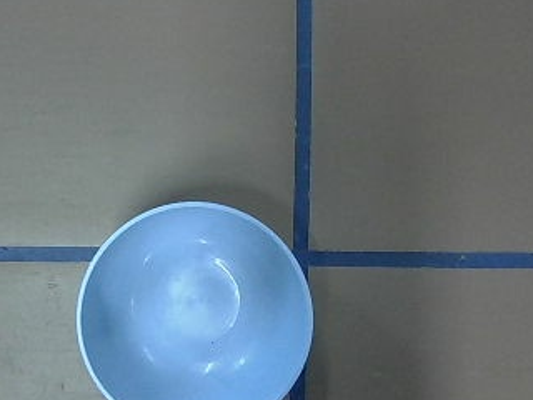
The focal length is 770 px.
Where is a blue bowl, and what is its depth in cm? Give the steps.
Pixel: (194, 299)
Endpoints: (77, 319), (312, 319)
Size in the image = 312 − 77 = 235 px
Real size ≈ 13.8 cm
Distance = focal length × real size / size in the image = 770 × 13.8 / 235 = 45.2 cm
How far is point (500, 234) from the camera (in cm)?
48.5
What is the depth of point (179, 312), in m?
0.493
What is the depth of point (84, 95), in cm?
49.3
